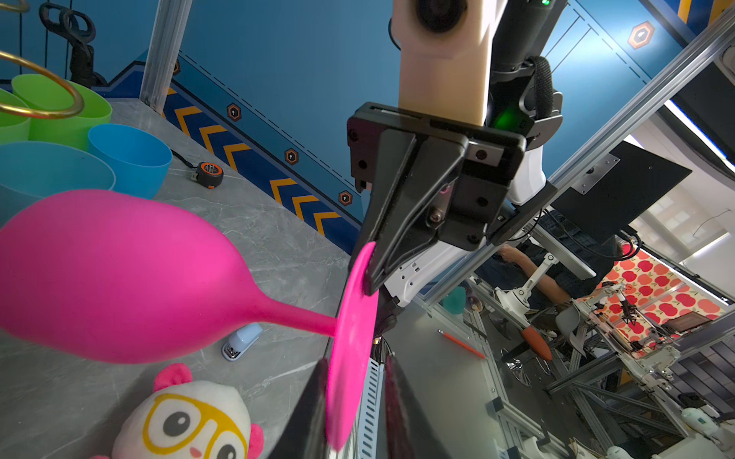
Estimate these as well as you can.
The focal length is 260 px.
How far is the surface at column 463, row 241 from where the picture was taken? Report lengths in centimeters. about 16.8 cm
depth of the surface at column 412, row 275
Report lengths in centimeters. about 46.7 cm
Answer this for the image: the surface at column 209, row 112 closer to the camera than the surface at column 289, row 25? (yes/no) no
At what distance from the camera does the surface at column 559, row 116 appear? Report lengths in centimeters. about 23.2 cm
Length of the straight line joining the surface at column 463, row 241 and the surface at column 289, row 25? Report lengths in centimeters. about 70.2 cm
